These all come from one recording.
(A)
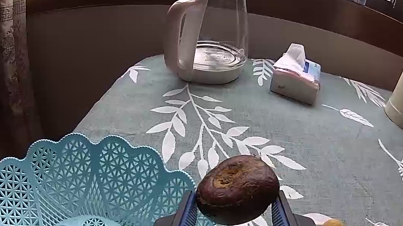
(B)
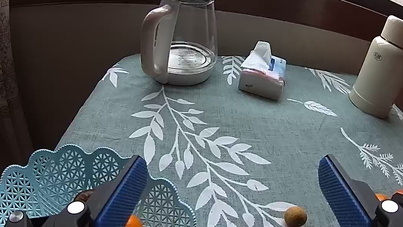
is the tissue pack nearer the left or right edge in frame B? right
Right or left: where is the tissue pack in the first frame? right
